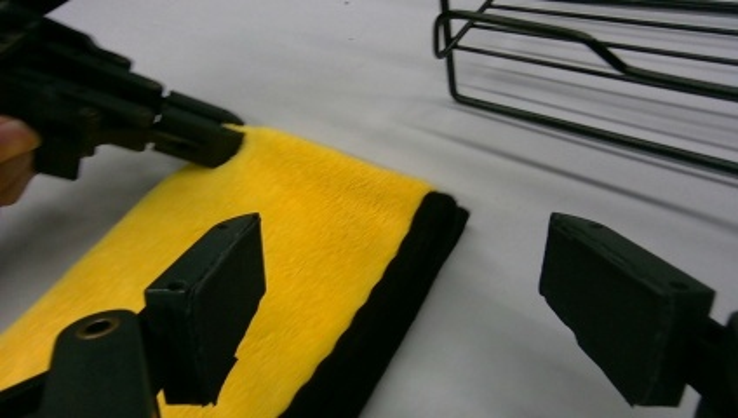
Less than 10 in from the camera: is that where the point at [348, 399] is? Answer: yes
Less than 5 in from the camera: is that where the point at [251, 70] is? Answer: no
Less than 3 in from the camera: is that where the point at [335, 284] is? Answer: no
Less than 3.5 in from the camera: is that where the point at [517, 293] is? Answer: no
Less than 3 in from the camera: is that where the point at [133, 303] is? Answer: no
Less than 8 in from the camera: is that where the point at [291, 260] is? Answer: yes
